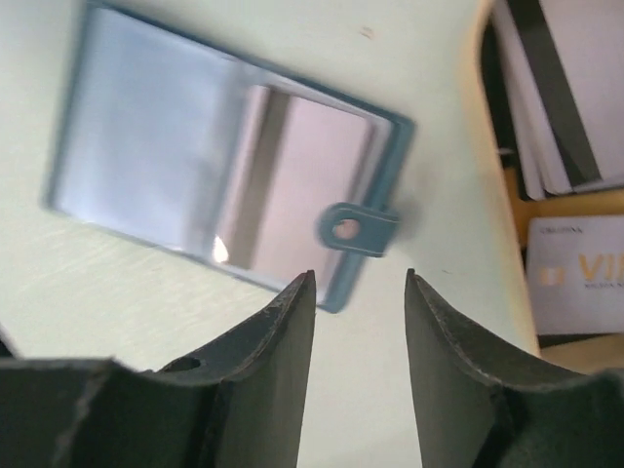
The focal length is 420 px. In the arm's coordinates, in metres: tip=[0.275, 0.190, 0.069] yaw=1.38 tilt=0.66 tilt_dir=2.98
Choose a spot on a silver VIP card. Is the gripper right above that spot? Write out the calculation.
Silver VIP card: pixel (619, 268)
Where the gripper would land: (361, 247)
Error right in the picture ~ 0.117 m
Error up in the picture ~ -0.008 m
Picture right, in the arm's axes = (cos(yaw), sin(yaw)) = (cos(1.38), sin(1.38)) = (0.190, 0.982)
Picture up, in the arm's axes = (-sin(yaw), cos(yaw)) = (-0.982, 0.190)
Move = error right * picture right + error up * picture up = 0.117 * (0.190, 0.982) + (-0.008) * (-0.982, 0.190) = (0.030, 0.113) m
Goal = tip + move = (0.275, 0.190) + (0.030, 0.113) = (0.305, 0.303) m
Distance to move = sqrt(0.030**2 + 0.113**2) = 0.117 m
Lined up (within 0.02 m)? 0.117 >= 0.02, so no
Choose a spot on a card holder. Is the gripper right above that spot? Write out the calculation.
Card holder: pixel (226, 161)
Where the gripper would land: (361, 247)
Error right in the picture ~ -0.063 m
Error up in the picture ~ 0.038 m
Picture right, in the arm's axes = (cos(yaw), sin(yaw)) = (cos(1.38), sin(1.38)) = (0.190, 0.982)
Picture up, in the arm's axes = (-sin(yaw), cos(yaw)) = (-0.982, 0.190)
Move = error right * picture right + error up * picture up = -0.063 * (0.190, 0.982) + 0.038 * (-0.982, 0.190) = (-0.049, -0.055) m
Goal = tip + move = (0.275, 0.190) + (-0.049, -0.055) = (0.226, 0.135) m
Distance to move = sqrt((-0.049)**2 + (-0.055)**2) = 0.074 m
Lined up (within 0.02 m)? 0.074 >= 0.02, so no
